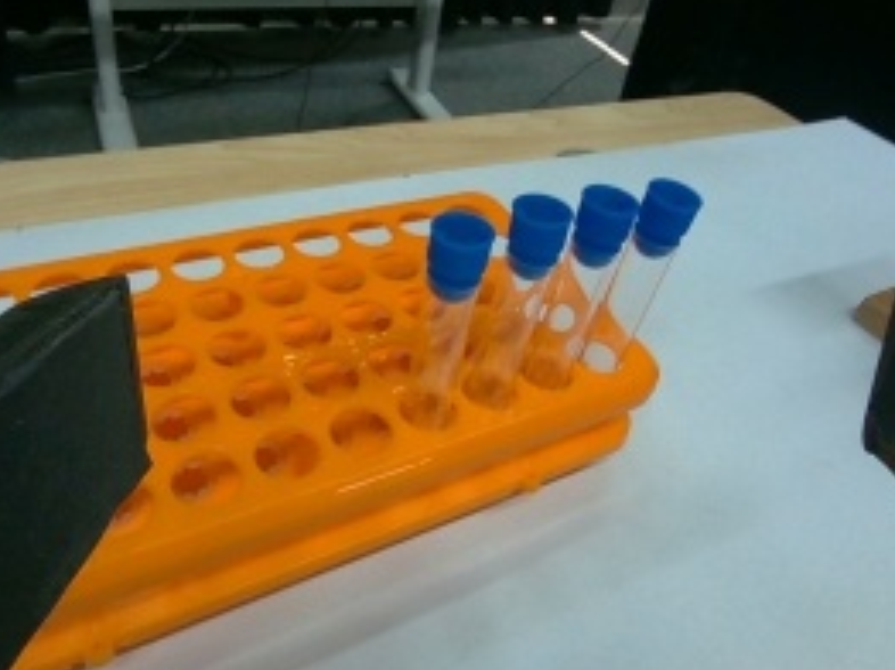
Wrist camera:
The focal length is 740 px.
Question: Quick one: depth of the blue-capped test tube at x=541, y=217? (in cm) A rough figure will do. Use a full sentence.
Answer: The distance from the camera to the blue-capped test tube at x=541, y=217 is 20 cm.

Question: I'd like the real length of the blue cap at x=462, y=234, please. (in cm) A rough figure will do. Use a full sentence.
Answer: The actual length of the blue cap at x=462, y=234 is close to 2 cm.

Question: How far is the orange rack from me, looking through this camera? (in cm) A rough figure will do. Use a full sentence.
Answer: The camera's distance to the orange rack comes out to 20 cm.

